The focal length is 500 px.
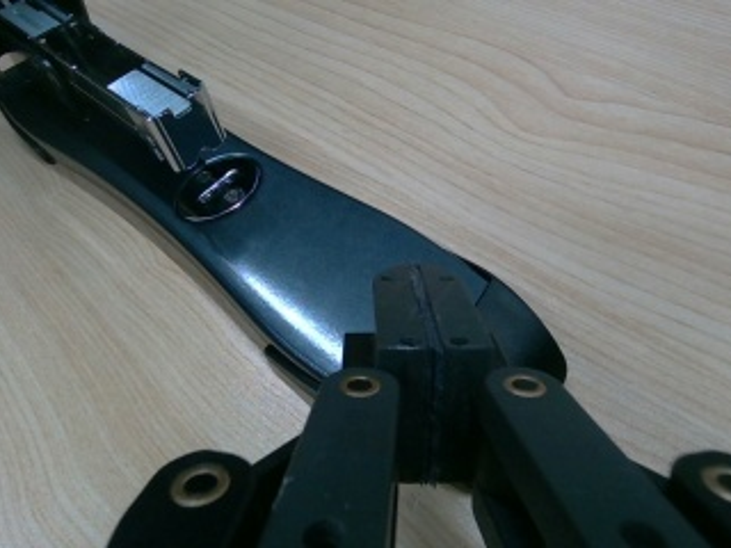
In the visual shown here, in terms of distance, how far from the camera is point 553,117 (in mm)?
175

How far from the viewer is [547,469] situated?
0.053 m

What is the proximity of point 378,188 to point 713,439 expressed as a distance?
11.4 cm

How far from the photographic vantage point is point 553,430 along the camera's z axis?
6.0 cm

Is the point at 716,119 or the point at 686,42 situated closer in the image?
the point at 716,119

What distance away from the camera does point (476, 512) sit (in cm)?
7.5

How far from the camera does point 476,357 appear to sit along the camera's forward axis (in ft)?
0.243

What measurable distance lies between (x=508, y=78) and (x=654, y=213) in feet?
0.260

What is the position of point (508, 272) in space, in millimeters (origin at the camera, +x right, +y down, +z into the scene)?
(41, 0, 141)

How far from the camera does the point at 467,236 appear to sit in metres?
0.150

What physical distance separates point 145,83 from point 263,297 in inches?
2.81

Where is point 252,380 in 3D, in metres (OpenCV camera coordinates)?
(-0.030, 0.028, 0.132)

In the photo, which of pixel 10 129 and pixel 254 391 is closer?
pixel 254 391

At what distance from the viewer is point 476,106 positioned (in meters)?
0.184

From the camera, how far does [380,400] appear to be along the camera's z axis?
66 millimetres

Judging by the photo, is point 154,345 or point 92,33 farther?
point 92,33

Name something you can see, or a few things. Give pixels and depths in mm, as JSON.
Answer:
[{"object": "round rivet", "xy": [222, 190], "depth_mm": 150}, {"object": "metal anvil plate", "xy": [154, 97], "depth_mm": 135}]

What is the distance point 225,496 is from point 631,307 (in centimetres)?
11.6
